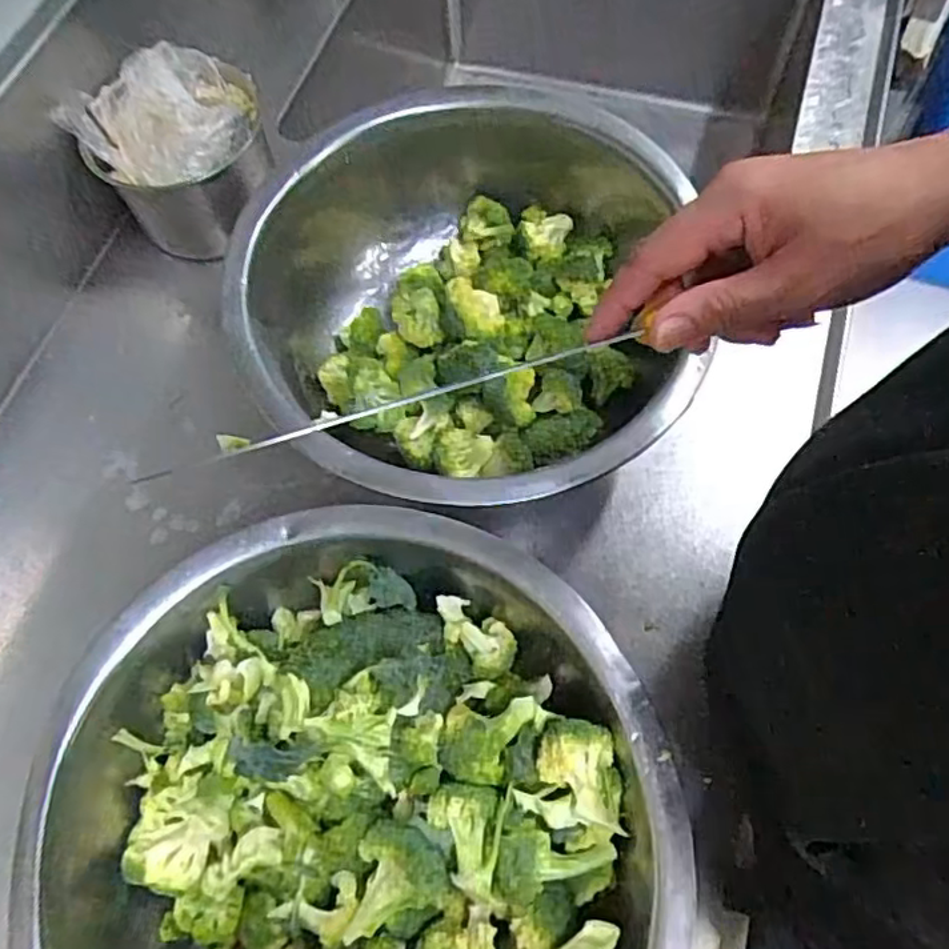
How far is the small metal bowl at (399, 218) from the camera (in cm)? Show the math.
Endpoints: (233, 348), (714, 348)
Physical size ≈ 37.1 cm
Apparent size = 714 − 233 = 481 px
Focal length ≈ 760 px
Depth = focal length × physical size ÷ apparent size = 760 × 37.1 ÷ 481 = 58.6 cm
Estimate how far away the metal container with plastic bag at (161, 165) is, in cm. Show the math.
Endpoints: (78, 93), (223, 256)
Physical size ≈ 19.5 cm
Apparent size = √((223 − 78)² + (256 − 93)²) = 218 px
Depth = focal length × physical size ÷ apparent size = 760 × 19.5 ÷ 218 = 68.0 cm
